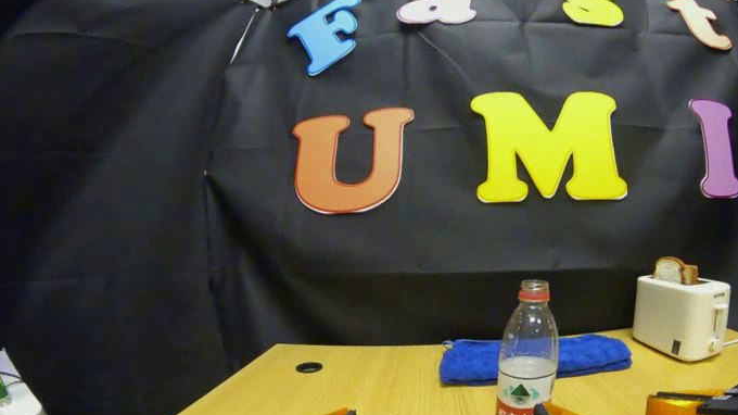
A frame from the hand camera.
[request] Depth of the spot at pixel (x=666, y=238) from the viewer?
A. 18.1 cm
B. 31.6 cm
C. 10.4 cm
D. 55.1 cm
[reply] D
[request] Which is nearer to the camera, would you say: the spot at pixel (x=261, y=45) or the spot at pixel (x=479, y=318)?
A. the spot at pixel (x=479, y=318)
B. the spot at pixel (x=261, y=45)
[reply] A
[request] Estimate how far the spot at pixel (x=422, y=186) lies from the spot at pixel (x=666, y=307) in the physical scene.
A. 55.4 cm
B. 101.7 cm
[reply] A
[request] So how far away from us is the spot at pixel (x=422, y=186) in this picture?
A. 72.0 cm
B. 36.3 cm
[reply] A
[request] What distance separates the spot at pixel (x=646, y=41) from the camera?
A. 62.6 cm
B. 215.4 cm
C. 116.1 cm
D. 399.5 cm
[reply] A
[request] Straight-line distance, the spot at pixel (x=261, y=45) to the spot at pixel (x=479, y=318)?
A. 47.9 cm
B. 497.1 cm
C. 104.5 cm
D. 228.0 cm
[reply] C
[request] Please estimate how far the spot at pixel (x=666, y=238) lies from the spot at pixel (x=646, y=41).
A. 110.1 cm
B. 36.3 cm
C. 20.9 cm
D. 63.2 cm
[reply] D
